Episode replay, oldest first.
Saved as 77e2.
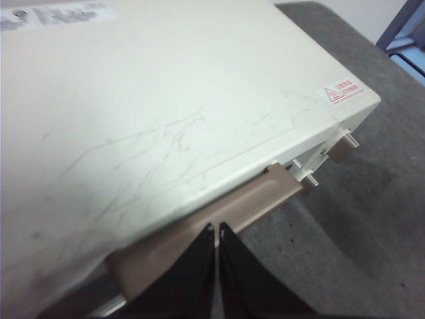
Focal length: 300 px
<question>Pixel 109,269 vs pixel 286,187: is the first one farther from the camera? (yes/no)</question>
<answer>no</answer>
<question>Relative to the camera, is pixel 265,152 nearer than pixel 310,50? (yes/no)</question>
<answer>yes</answer>
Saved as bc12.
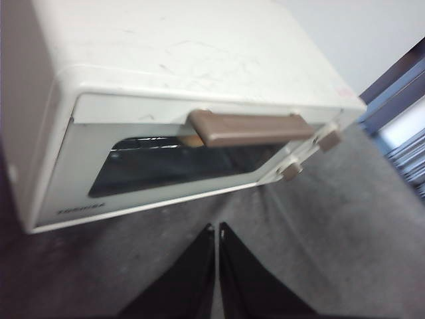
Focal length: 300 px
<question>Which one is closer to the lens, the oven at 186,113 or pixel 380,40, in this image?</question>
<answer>the oven at 186,113</answer>
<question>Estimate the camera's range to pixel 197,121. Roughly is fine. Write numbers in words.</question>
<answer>two hundred five millimetres</answer>
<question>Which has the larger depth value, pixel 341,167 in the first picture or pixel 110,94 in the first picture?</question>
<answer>pixel 341,167 in the first picture</answer>
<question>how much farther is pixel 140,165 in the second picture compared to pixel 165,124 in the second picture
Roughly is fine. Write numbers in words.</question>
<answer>one hundred seventy millimetres</answer>
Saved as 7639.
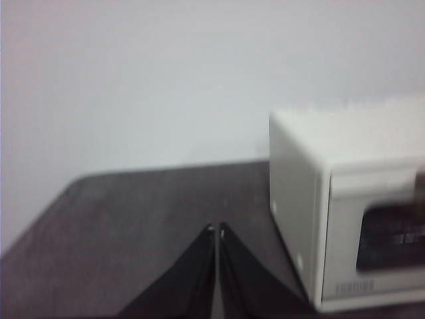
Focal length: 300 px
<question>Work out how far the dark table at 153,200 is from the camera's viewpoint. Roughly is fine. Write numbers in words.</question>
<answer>six hundred forty millimetres</answer>
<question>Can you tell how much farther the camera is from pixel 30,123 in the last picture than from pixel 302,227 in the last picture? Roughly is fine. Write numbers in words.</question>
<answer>three hundred ninety-six millimetres</answer>
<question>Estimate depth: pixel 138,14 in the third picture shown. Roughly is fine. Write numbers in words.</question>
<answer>six hundred forty-eight millimetres</answer>
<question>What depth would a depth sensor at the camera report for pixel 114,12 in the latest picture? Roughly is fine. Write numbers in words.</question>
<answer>six hundred forty-five millimetres</answer>
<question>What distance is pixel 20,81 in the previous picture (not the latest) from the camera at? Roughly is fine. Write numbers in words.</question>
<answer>two hundred ten millimetres</answer>
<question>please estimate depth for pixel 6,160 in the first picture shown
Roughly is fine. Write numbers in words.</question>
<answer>one hundred fifty-eight millimetres</answer>
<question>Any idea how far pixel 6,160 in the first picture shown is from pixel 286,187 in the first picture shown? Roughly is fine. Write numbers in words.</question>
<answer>one hundred sixty-nine millimetres</answer>
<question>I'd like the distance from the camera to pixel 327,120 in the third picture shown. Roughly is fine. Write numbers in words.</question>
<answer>three hundred seventy-one millimetres</answer>
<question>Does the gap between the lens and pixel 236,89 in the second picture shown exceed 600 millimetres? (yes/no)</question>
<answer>no</answer>
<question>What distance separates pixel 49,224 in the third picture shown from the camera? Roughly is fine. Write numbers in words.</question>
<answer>five hundred ninety millimetres</answer>
